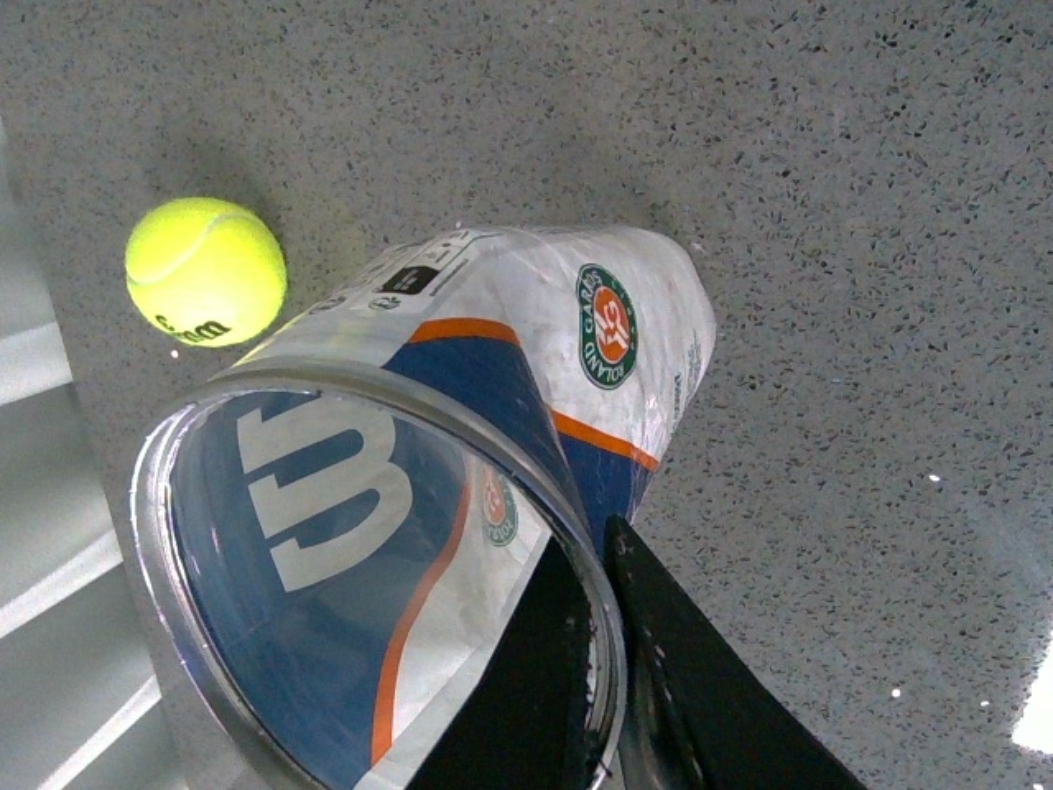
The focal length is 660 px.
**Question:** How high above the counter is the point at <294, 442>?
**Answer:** 18.1 centimeters.

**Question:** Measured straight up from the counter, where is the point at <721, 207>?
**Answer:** 0.0 centimeters.

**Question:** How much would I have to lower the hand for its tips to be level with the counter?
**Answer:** 18.4 centimeters.

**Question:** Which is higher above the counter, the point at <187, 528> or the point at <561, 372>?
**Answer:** The point at <187, 528>.

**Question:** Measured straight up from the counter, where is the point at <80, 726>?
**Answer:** 5.2 centimeters.

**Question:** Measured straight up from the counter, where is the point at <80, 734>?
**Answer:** 5.4 centimeters.

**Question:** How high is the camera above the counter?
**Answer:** 26.8 centimeters.

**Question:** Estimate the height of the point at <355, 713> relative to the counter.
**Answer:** 20.0 centimeters.

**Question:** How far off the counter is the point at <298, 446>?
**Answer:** 18.0 centimeters.

